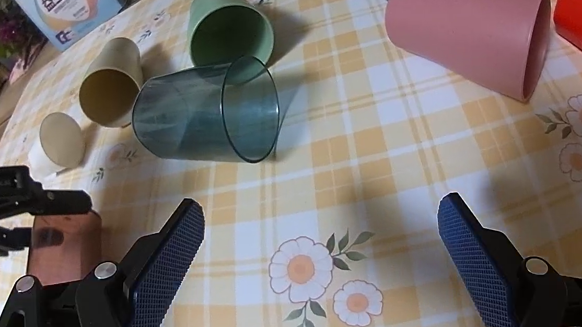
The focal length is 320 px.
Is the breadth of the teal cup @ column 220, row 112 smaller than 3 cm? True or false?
false
